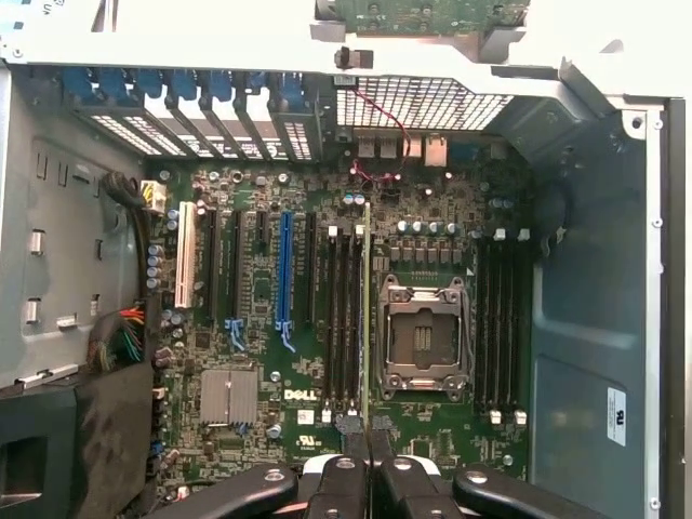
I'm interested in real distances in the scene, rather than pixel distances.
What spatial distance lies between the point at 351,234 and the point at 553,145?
162mm

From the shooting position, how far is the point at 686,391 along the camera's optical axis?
20.6cm

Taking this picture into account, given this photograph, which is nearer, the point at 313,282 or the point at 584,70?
the point at 584,70

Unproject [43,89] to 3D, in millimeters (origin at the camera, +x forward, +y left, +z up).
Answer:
(236, 169, 98)

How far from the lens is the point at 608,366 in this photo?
0.840 feet

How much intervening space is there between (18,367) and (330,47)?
0.235m

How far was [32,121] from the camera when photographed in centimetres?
22.9

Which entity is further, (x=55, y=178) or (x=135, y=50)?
(x=55, y=178)

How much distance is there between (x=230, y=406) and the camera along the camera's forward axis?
13.56 inches

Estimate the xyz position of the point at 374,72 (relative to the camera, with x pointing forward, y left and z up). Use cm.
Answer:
(21.3, -1.5, 9.6)

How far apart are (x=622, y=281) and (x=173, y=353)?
0.330m

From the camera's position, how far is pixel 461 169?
0.365m

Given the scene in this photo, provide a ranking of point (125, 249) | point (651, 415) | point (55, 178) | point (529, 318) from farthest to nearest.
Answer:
1. point (529, 318)
2. point (125, 249)
3. point (55, 178)
4. point (651, 415)

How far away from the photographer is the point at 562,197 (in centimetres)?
31.2

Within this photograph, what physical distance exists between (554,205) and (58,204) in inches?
13.47

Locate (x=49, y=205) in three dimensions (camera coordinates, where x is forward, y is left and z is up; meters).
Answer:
(0.246, 0.173, 0.034)

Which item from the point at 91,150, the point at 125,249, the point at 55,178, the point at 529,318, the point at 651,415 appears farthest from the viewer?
the point at 529,318

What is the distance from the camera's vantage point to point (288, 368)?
13.99 inches

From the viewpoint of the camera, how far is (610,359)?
255mm

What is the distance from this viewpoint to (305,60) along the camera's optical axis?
0.212m

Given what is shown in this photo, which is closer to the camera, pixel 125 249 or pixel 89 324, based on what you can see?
pixel 89 324

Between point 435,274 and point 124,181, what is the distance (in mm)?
251

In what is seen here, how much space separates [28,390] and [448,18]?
38.5cm
